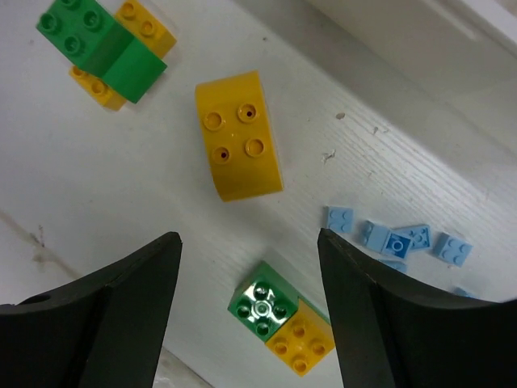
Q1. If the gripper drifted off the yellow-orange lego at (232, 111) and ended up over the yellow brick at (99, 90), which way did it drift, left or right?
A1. left

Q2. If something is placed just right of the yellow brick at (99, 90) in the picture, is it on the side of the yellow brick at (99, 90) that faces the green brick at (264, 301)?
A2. yes

